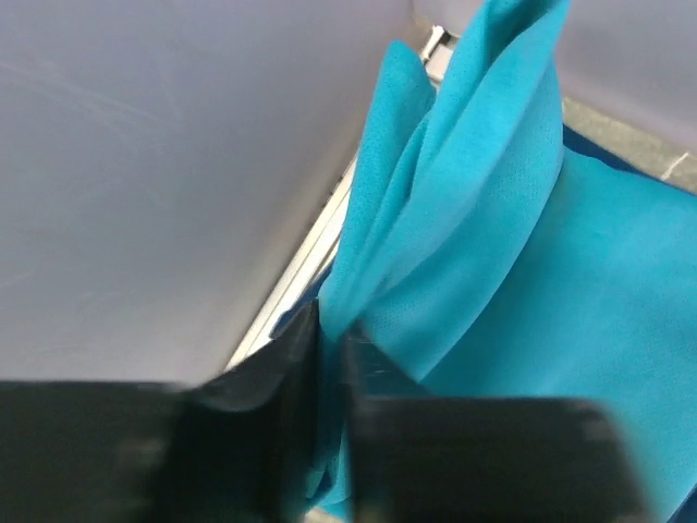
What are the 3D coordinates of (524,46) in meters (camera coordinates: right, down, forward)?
(0.056, -0.069, 0.133)

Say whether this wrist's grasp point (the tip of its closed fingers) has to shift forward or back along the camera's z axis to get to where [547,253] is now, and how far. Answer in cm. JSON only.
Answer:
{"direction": "forward", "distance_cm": 2.9}

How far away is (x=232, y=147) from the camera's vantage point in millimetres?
183

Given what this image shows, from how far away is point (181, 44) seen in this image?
0.443 ft

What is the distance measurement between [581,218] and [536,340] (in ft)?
0.18

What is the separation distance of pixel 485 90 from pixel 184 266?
0.15 m

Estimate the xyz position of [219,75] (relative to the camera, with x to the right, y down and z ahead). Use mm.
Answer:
(-47, -69, 155)

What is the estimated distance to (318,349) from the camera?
0.11 m

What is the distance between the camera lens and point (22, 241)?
0.13 metres

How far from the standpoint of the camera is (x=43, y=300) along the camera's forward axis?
0.14 m

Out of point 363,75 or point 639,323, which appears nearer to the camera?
point 639,323

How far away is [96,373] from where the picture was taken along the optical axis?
19.0 cm

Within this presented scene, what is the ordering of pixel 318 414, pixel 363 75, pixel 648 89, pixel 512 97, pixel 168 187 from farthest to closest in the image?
pixel 363 75
pixel 648 89
pixel 168 187
pixel 512 97
pixel 318 414

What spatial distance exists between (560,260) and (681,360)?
0.06 meters

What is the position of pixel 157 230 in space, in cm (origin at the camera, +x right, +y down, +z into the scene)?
(-7.8, -1.4, 17.4)

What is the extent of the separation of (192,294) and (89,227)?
80 mm

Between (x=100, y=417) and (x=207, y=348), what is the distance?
0.793ft

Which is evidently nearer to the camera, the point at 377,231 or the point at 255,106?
the point at 377,231

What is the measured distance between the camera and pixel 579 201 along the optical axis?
0.589 ft

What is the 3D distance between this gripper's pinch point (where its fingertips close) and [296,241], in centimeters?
13.4

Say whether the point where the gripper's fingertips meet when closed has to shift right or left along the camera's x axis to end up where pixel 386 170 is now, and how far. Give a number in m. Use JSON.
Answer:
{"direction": "right", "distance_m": 0.019}

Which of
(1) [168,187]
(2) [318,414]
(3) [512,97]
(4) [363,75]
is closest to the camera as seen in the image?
(2) [318,414]

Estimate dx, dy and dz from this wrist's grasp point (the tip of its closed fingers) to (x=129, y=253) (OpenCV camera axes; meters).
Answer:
(-0.080, -0.022, 0.018)

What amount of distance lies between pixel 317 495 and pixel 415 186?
92 millimetres

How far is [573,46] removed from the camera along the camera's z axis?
198 millimetres

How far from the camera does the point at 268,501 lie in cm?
8.1

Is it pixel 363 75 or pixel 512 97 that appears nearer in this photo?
pixel 512 97
